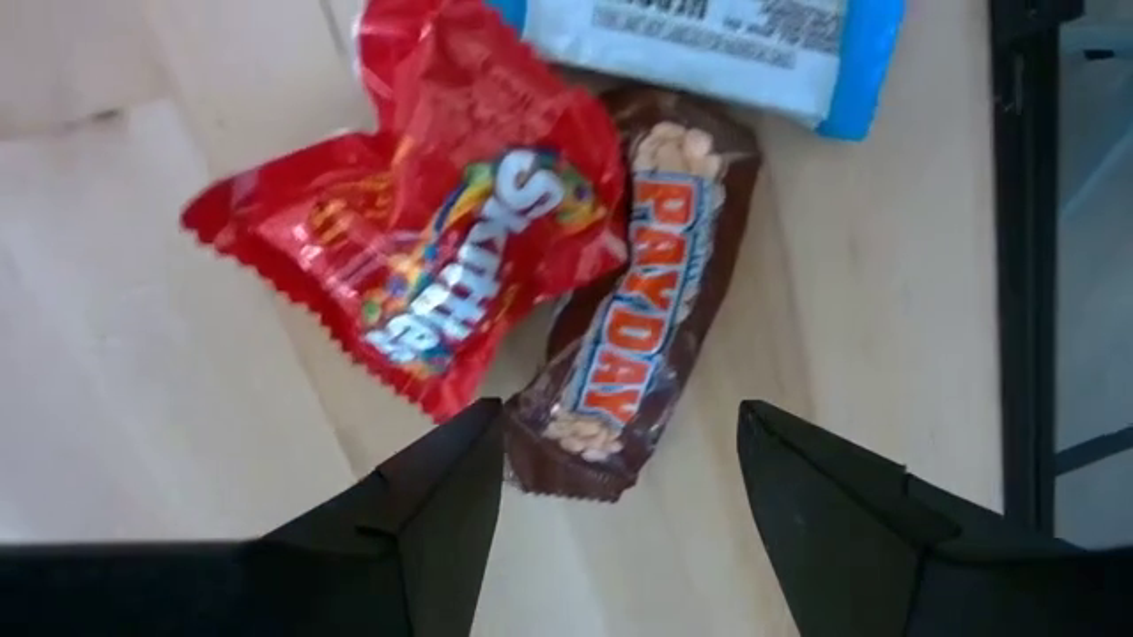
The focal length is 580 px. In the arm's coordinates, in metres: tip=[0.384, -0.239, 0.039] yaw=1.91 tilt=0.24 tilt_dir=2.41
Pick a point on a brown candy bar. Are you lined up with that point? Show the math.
Brown candy bar: pixel (588, 414)
Going straight down, the gripper lands at: (600, 392)
Gap right in the picture: about -0.002 m
Gap up in the picture: about -0.007 m
Picture right, in the arm's axes = (cos(yaw), sin(yaw)) = (cos(1.91), sin(1.91)) = (-0.333, 0.943)
Picture up, in the arm's axes = (-sin(yaw), cos(yaw)) = (-0.943, -0.333)
Move = gap right * picture right + gap up * picture up = -0.002 * (-0.333, 0.943) + (-0.007) * (-0.943, -0.333) = (0.007, 0.000) m
Target = tip + move = (0.384, -0.239) + (0.007, 0.000) = (0.391, -0.239) m
Distance to move = sqrt(0.007^2 + 0.000^2) = 0.007 m
Lined up (within 0.02 m)? 0.007 < 0.02, so yes
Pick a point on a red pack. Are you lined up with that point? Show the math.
Red pack: pixel (418, 227)
Going straight down, the gripper lands at: (600, 392)
Gap right in the picture: about -0.037 m
Gap up in the picture: about 0.036 m
Picture right, in the arm's axes = (cos(yaw), sin(yaw)) = (cos(1.91), sin(1.91)) = (-0.333, 0.943)
Picture up, in the arm's axes = (-sin(yaw), cos(yaw)) = (-0.943, -0.333)
Move = gap right * picture right + gap up * picture up = -0.037 * (-0.333, 0.943) + 0.036 * (-0.943, -0.333) = (-0.022, -0.047) m
Target = tip + move = (0.384, -0.239) + (-0.022, -0.047) = (0.362, -0.286) m
Distance to move = sqrt((-0.022)^2 + (-0.047)^2) = 0.052 m
Lined up (within 0.02 m)? 0.052 >= 0.02, so no
